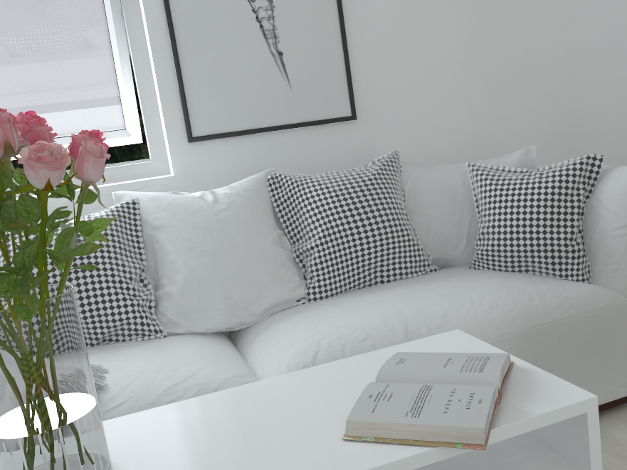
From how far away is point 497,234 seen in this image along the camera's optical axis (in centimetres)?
211

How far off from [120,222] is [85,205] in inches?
16.7

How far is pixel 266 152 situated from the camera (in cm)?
262

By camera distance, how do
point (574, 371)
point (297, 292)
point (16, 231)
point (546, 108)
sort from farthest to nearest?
point (546, 108) > point (297, 292) > point (574, 371) > point (16, 231)

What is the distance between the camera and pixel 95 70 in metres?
2.74

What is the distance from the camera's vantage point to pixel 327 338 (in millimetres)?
1759

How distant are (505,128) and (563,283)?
3.86 feet

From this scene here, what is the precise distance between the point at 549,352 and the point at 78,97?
2.18 m

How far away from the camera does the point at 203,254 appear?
6.69ft

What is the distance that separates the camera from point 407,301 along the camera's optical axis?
1927 mm

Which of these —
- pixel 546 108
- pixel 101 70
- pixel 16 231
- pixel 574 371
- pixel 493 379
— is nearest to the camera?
pixel 16 231

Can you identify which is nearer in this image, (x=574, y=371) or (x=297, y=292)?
(x=574, y=371)

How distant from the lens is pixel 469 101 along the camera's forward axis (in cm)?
288

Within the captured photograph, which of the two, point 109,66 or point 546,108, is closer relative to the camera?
point 109,66

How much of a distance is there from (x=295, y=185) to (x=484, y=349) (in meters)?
1.11

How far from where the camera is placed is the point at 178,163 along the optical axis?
2520 mm

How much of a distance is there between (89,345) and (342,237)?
2.87 ft

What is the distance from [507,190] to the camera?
2101 millimetres

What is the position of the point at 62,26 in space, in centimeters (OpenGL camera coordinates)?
(-102, 84, -259)

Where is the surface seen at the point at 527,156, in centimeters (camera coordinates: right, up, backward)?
(79, 29, -230)

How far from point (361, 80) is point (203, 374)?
1.56 m

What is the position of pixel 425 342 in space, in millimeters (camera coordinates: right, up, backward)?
(251, -241, -1407)
